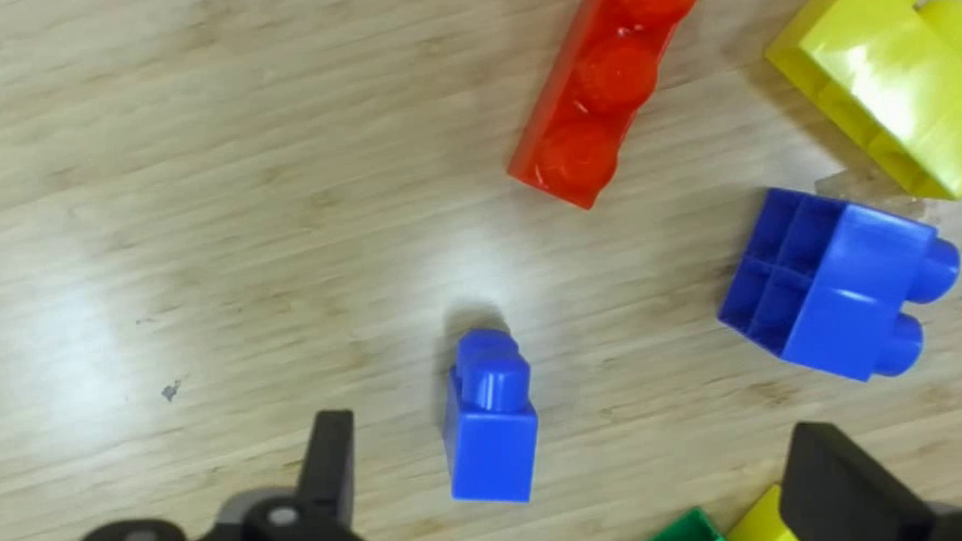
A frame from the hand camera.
Printing this photo line by line beginning at the top, would the yellow brick at <869, 52> start printing later than the blue toy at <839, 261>? -> No.
If the wrist turned the camera away from the blue toy, would it be turning right or left? -> Left.
Scanning the photo from top to bottom, which of the yellow brick at <869, 52> or the blue toy would you reach last? -> The blue toy.
